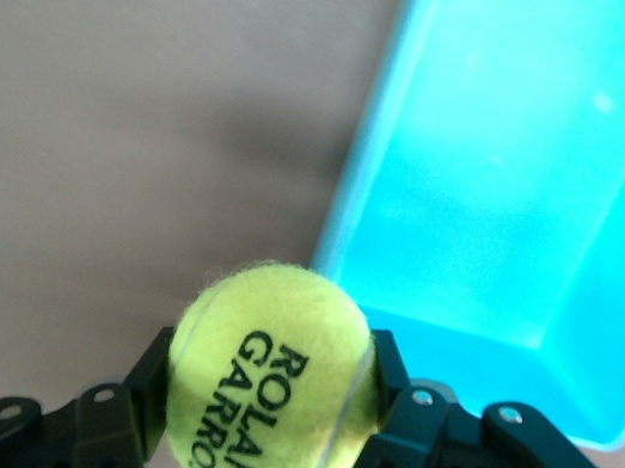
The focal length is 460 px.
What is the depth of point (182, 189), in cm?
36.2
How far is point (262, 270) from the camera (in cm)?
15.2
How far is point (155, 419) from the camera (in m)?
0.131
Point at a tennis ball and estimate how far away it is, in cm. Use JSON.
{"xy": [274, 361], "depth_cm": 12.6}
